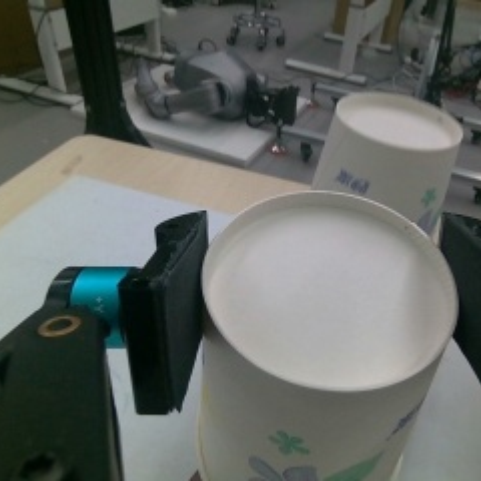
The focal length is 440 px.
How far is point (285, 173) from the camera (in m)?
1.71
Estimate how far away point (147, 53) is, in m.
2.52
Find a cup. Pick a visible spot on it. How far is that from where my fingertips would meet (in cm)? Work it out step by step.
Where the fingertips would meet: pixel (321, 269), depth ≈ 11.4 cm
Cup: pixel (329, 287), depth ≈ 9.2 cm
Ahead = object depth - fingertip depth = 9.2 - 11.4 = -2.2 cm
Right of the fingertips ≈ 0.0 cm
Down from the fingertips ≈ 0.3 cm
Distance = √(ahead² + right² + down²) = √((-2.2)² + 0.0² + 0.3²) = 2.2 cm
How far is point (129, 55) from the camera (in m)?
2.48
